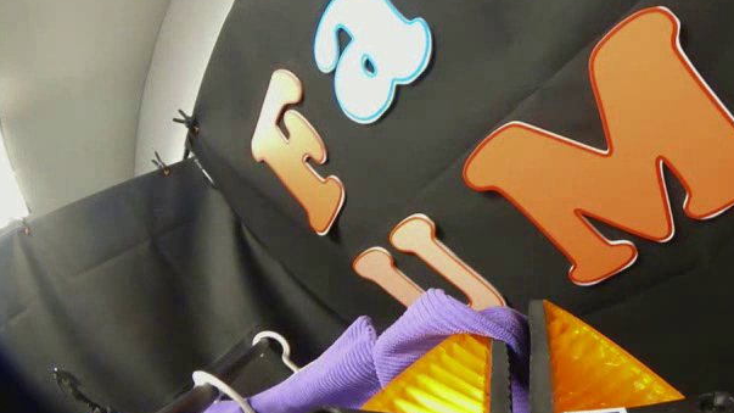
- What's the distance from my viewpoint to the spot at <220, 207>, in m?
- 1.172 meters from the camera.
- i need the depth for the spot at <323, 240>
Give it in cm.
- Looks like 90.5 centimeters.
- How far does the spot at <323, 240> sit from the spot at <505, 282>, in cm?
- About 43.7 centimeters.
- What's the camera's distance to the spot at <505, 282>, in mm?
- Its depth is about 625 millimeters.
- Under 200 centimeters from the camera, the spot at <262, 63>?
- Yes
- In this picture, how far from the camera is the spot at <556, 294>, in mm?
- I'd estimate 576 millimeters.
